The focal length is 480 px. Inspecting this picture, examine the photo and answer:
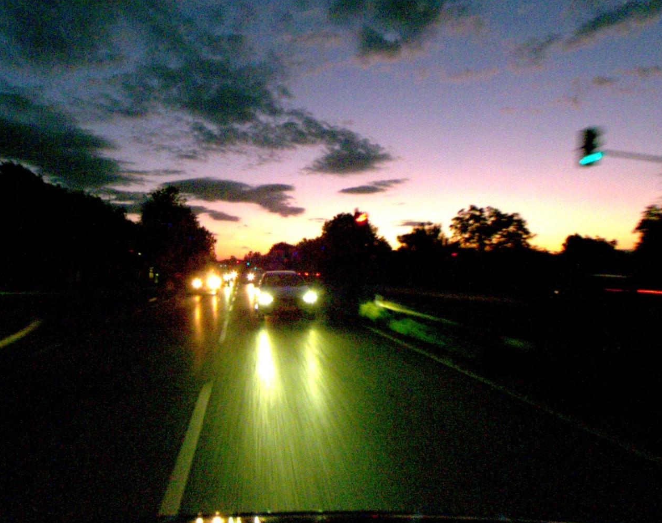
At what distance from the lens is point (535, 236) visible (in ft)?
225

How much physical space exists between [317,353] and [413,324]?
3.27 m

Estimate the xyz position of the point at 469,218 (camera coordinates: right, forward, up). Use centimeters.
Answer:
(1958, 7371, 624)

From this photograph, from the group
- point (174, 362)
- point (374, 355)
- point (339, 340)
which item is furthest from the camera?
point (339, 340)

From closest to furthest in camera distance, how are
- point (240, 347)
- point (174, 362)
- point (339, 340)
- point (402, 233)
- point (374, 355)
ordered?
point (174, 362) → point (374, 355) → point (240, 347) → point (339, 340) → point (402, 233)

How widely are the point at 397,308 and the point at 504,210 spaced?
211 ft

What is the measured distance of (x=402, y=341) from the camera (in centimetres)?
1001

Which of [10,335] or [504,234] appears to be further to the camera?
[504,234]

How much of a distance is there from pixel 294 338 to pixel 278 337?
423 mm

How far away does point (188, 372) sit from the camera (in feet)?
24.6

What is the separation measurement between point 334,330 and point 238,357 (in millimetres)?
3808

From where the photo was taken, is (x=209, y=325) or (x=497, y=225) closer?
(x=209, y=325)

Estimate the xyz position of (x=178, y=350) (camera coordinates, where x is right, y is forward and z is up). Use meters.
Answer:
(-3.19, 9.44, -1.85)

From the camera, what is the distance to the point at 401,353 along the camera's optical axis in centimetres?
901

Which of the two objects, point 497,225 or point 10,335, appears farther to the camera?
point 497,225

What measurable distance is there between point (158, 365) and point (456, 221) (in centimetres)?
7233

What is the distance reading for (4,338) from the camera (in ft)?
32.8

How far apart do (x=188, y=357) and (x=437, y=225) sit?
154ft

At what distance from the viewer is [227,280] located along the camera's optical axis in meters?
45.9

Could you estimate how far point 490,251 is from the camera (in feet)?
239

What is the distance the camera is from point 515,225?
70.3 m

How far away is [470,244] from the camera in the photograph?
74318mm

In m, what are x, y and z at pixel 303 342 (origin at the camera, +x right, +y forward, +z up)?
(-0.64, 10.30, -1.76)
